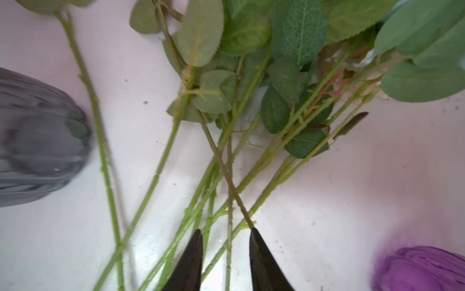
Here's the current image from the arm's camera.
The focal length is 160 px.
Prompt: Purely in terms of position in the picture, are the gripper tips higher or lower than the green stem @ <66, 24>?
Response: In the picture, the gripper tips appear lower than the green stem @ <66, 24>.

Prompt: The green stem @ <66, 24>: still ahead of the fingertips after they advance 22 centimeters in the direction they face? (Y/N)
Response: N

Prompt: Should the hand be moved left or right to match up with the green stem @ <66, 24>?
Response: Pretty sure it's left.

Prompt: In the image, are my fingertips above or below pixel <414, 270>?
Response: The fingertips appear above pixel <414, 270> in the image.

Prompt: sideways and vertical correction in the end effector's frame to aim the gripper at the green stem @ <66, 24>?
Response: The gripper should go 17.0 centimeters to the left and 11.8 centimeters up.

